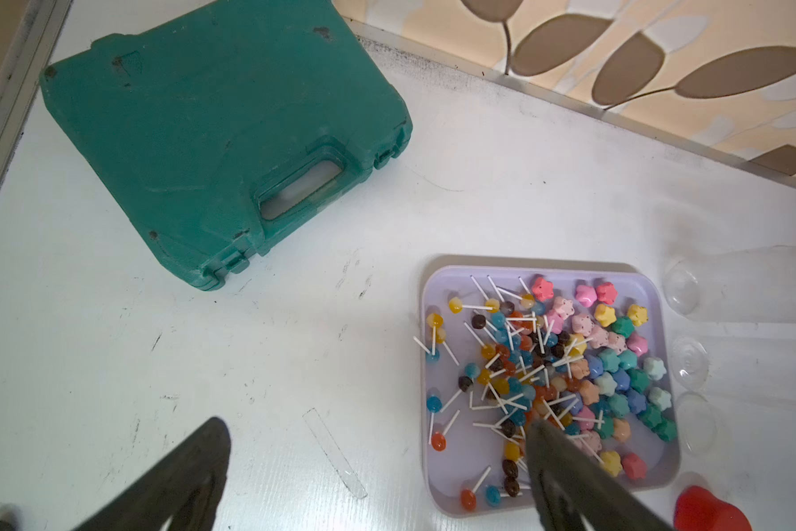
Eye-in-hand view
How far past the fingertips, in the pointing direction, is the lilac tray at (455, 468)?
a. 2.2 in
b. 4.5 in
b
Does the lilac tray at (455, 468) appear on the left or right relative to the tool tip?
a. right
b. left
a
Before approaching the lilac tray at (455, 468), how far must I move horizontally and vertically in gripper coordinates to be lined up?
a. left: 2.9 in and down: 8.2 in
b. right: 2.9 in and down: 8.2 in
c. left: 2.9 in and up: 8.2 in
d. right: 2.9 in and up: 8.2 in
b
